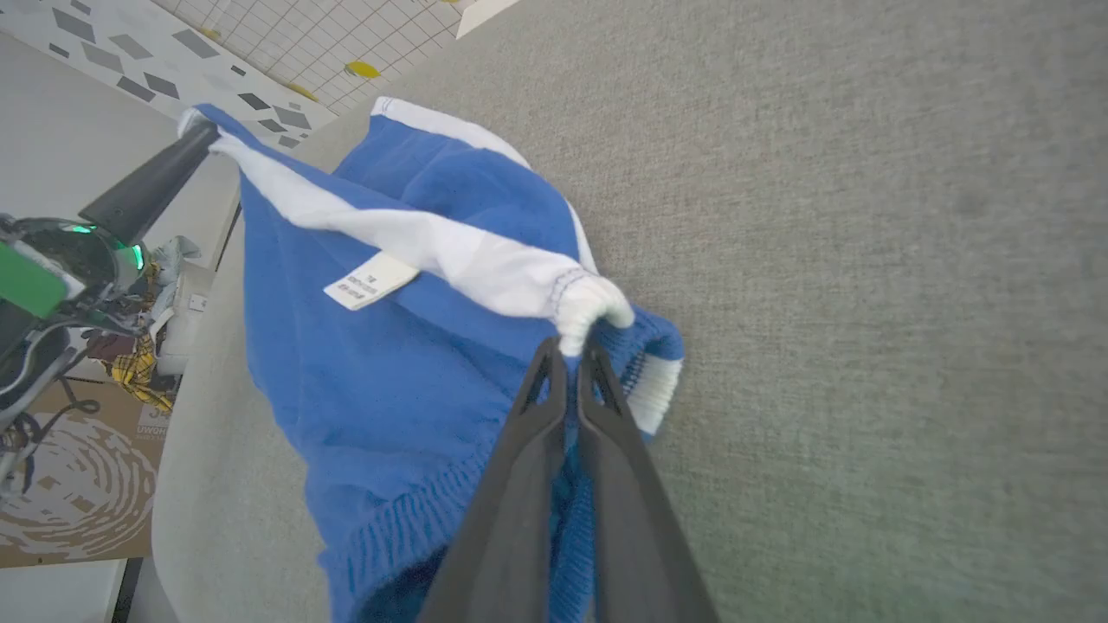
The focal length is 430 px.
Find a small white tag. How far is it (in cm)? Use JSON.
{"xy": [383, 273], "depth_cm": 15.9}
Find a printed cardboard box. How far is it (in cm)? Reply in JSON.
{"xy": [86, 513], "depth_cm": 121.6}
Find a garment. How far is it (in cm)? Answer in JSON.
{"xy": [390, 379], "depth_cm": 14.9}
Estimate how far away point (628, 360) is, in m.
0.111
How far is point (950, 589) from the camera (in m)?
0.079
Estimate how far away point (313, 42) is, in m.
0.912
